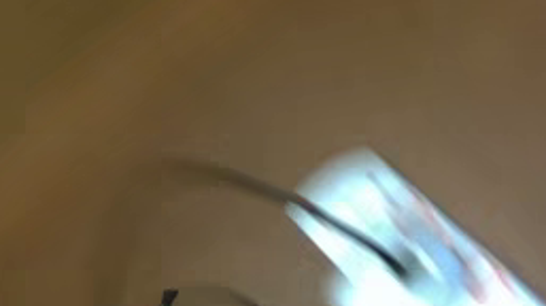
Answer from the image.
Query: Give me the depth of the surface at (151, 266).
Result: 528 mm.
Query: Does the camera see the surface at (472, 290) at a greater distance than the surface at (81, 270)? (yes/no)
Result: No.
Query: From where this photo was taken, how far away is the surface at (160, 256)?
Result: 529 mm.
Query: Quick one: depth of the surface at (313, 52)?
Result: 541 mm.
